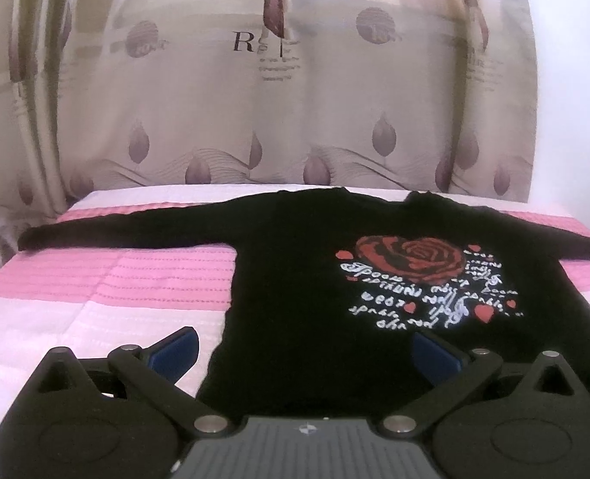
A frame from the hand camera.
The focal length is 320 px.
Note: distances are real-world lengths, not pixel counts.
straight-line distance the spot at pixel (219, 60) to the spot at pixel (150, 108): 16.7 cm
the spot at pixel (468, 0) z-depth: 43.0 cm
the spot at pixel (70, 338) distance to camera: 24.9 cm
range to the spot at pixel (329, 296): 31.7 cm
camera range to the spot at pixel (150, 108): 56.4 cm
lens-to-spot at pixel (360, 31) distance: 49.8 cm
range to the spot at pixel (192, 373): 23.2 cm
